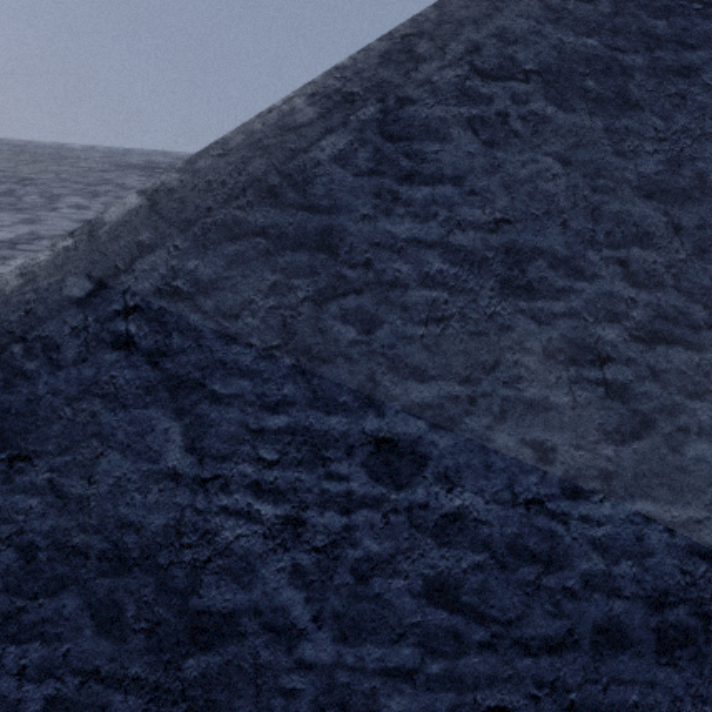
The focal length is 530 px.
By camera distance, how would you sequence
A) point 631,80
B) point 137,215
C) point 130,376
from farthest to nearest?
1. point 631,80
2. point 137,215
3. point 130,376

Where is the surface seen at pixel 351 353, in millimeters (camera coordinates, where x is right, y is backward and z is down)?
(-26, -2094, -9)

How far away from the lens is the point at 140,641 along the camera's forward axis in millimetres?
1744

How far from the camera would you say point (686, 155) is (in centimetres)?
259

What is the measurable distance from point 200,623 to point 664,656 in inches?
67.2

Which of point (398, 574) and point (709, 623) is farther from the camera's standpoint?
point (709, 623)

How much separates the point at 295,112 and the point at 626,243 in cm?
155

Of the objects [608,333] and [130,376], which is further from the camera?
[608,333]

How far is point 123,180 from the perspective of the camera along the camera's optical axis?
298 inches

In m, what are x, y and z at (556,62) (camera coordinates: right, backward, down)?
(0.91, -2.58, -1.36)

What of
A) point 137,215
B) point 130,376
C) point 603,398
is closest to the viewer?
point 130,376

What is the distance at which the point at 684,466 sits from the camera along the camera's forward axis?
2.25 metres

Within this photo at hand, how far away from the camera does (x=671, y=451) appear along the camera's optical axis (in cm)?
225

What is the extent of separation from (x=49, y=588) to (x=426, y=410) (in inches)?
58.8

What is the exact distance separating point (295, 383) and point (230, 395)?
25cm

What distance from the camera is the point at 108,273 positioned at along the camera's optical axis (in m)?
1.98

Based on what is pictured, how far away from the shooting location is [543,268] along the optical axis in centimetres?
233

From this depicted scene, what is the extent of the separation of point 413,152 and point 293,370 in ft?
3.59

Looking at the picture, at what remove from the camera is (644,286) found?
2.40 m

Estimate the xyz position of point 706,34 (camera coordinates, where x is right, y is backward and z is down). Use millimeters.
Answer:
(1671, -2770, -1554)

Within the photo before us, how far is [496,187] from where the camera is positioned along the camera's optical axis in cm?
237

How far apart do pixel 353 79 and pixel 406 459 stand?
1.69 m

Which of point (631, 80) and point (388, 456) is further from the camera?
point (631, 80)
